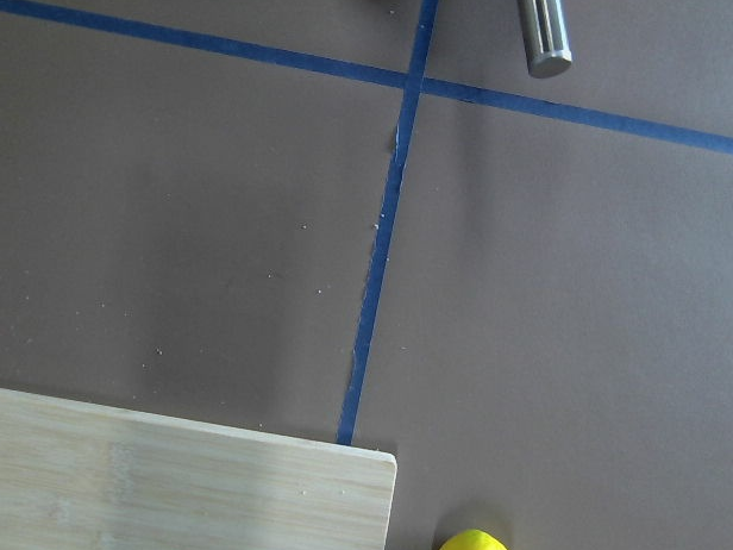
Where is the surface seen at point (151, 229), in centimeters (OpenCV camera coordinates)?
(-14.1, -3.0, 36.0)

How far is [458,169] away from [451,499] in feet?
0.716

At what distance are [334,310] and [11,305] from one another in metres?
0.213

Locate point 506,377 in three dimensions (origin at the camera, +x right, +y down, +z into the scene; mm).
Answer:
(92, 68, 364)

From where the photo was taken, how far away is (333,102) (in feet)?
1.181

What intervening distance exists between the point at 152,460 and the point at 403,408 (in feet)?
0.538

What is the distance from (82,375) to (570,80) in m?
0.374

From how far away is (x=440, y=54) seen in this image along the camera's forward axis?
0.360 metres

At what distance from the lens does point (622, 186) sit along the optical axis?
1.191 ft

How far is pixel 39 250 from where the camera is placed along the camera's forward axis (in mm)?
360

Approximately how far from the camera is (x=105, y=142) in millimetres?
359

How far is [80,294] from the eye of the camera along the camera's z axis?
36.1 centimetres

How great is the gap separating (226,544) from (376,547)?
0.316 feet

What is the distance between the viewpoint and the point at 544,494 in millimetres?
366

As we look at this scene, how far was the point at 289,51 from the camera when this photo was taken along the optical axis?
1.176 feet

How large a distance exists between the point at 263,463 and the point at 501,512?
0.161 meters

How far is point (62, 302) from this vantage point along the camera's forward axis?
36.1 centimetres

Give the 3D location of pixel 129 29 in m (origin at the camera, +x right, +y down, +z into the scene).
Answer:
(-0.155, -0.160, 0.358)
